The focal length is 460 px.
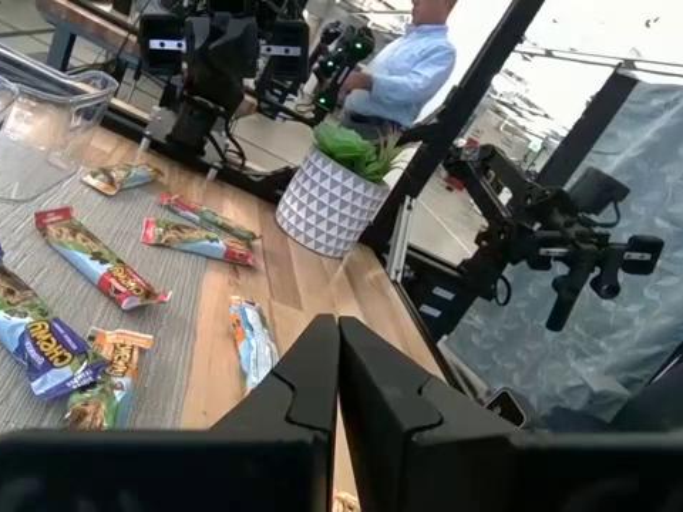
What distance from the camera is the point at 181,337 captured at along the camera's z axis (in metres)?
0.354

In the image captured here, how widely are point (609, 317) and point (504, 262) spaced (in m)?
1.106

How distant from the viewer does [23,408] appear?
0.768 feet

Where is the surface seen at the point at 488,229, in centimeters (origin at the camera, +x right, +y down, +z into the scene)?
(28.8, -5.2, 94.1)

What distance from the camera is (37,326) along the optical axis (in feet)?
0.866

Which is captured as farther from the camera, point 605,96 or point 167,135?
point 605,96

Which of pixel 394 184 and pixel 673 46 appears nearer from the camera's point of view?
pixel 394 184

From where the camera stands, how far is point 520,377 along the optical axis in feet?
6.397

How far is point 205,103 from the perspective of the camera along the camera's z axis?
26.64 inches

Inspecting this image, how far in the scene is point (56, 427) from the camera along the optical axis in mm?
236

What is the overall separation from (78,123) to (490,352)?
75.57 inches

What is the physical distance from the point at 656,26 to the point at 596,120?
4.048 ft

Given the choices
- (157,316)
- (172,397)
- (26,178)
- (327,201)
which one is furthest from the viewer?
(327,201)

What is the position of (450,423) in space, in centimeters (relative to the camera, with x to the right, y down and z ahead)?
(1.4, 2.2, 6.2)

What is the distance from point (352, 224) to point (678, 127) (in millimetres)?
1561

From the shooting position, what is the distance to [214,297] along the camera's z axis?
0.428 meters

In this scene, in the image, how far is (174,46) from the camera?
1.655ft
